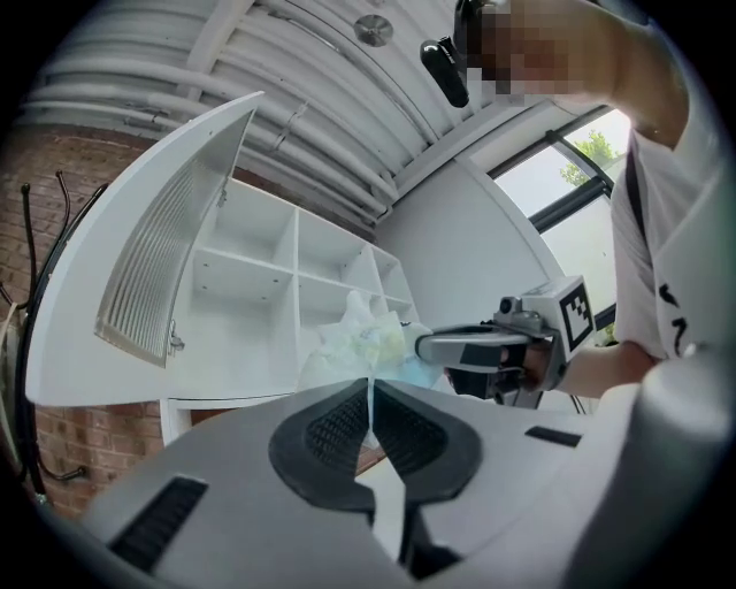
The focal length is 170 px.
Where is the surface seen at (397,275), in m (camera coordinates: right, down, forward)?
(0.189, -0.121, 1.099)

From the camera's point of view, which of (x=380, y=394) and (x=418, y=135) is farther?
(x=418, y=135)

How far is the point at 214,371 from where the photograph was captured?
403mm

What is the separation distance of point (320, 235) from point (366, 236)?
953 mm

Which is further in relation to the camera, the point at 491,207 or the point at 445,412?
the point at 491,207

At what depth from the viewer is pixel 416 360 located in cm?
15.9

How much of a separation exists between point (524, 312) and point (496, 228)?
46.57 inches

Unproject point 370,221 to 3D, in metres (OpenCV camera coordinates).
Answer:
(0.033, -0.780, 1.777)

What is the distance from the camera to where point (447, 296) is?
3.817ft

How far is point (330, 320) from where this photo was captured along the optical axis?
0.818 metres

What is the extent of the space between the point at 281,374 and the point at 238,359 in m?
0.167

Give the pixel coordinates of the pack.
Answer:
(359, 337)

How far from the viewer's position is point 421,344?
0.158 metres

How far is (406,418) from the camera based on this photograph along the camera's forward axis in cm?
7.3

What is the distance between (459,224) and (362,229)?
0.908 metres

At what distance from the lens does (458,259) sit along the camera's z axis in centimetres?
115.1

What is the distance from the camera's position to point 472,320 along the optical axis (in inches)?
40.20

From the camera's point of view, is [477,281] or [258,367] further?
[477,281]
